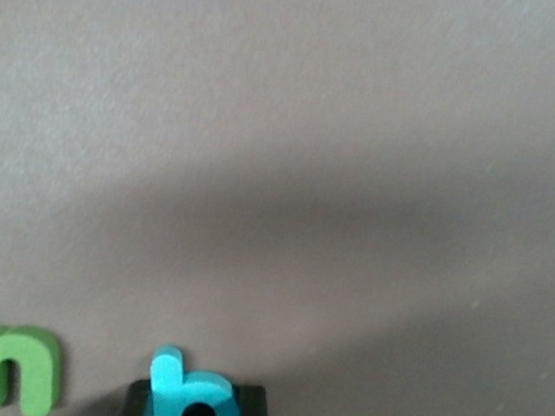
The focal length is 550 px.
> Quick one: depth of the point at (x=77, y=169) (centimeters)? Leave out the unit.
14.8
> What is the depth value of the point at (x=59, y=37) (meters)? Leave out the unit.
0.145
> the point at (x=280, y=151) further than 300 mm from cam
no
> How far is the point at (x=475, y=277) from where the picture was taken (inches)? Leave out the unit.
6.5
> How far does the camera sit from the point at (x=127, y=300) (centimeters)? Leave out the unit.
15.2
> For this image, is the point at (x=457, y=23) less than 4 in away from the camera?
no
